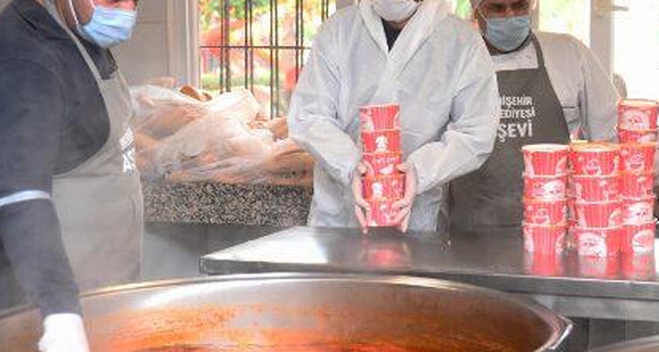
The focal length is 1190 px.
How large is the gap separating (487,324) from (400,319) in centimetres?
18

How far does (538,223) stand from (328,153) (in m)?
0.86

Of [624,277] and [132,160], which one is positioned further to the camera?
[132,160]

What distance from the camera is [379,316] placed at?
2135 mm

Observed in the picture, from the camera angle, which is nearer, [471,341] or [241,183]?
[471,341]

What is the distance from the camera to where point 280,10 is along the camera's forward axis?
198 inches

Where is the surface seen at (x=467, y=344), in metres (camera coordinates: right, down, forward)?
(0.24, 0.29, 2.06)

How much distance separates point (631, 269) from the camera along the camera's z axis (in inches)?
89.1

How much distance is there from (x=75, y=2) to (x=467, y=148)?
1.16 metres

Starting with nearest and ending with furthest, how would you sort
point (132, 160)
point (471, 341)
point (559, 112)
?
1. point (471, 341)
2. point (132, 160)
3. point (559, 112)

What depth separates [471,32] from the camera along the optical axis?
3369mm

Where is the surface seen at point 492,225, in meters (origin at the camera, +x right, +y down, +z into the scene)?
(0.53, 0.16, 3.84)

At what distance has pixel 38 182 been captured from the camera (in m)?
2.03

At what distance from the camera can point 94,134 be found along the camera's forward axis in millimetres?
2639

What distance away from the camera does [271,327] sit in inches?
85.2

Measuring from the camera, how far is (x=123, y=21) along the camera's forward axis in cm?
254

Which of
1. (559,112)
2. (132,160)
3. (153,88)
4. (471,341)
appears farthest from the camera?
(153,88)

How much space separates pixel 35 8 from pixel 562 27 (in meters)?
2.68

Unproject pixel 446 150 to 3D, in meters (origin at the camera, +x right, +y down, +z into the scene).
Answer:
(0.31, -0.07, 3.14)

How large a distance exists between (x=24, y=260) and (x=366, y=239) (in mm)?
975

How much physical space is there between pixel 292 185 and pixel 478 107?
1000 mm

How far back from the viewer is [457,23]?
133 inches

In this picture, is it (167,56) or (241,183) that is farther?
(167,56)
